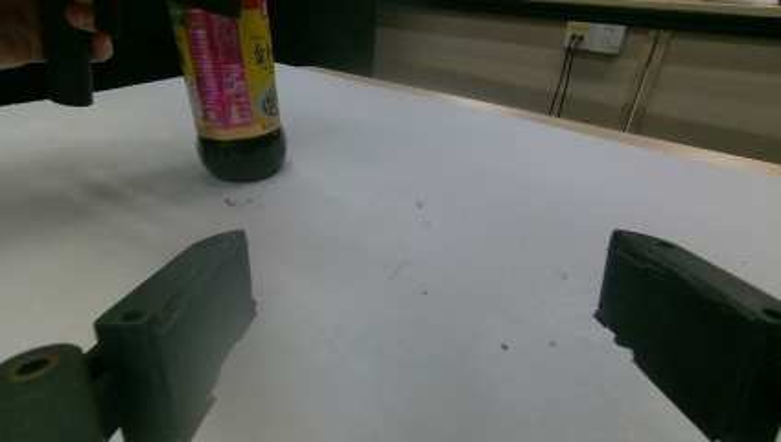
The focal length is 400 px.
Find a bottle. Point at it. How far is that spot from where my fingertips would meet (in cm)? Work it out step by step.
Where the fingertips would meet: at (421, 244), depth ≈ 11.2 cm
Bottle: at (234, 83), depth ≈ 26.5 cm
Forward = object depth - fingertip depth = 26.5 - 11.2 = 15.3 cm
Right of the fingertips ≈ -11.2 cm
Down from the fingertips ≈ -9.7 cm
Total distance = √(forward² + right² + down²) = √(15.3² + (-11.2)² + (-9.7)²) = 21.3 cm
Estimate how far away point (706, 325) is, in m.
0.07
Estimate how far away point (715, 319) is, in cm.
6.7
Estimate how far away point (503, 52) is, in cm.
147.0
